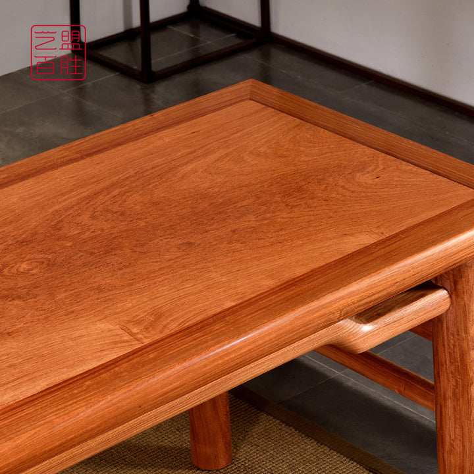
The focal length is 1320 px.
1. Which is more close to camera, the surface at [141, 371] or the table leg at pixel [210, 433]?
The surface at [141, 371]
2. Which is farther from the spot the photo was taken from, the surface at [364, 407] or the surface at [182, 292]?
The surface at [364, 407]
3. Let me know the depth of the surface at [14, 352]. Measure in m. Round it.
~1.5 meters
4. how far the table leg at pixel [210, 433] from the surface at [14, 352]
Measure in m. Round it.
~0.6 meters
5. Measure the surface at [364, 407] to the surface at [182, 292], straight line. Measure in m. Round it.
~0.7 meters
